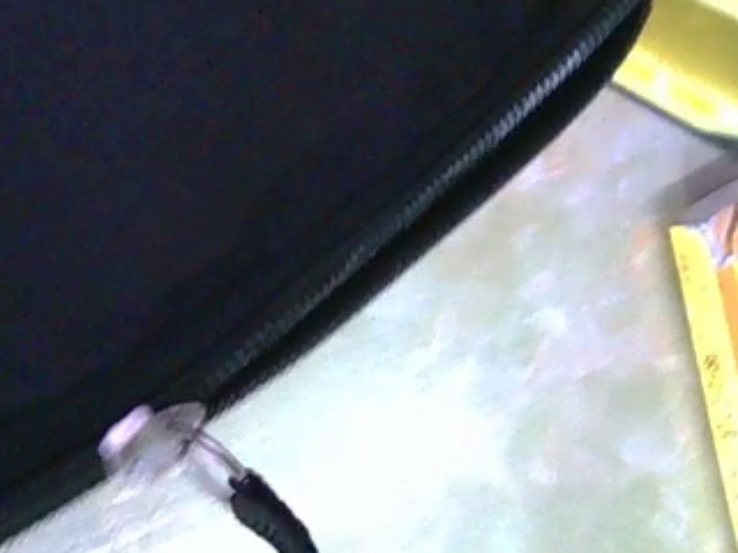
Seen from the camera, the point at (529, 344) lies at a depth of 24 cm.
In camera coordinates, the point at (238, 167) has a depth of 16 cm.
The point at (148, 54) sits 15 cm from the camera.
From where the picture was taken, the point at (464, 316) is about 22 cm away.
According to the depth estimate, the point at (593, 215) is 24 cm from the camera.
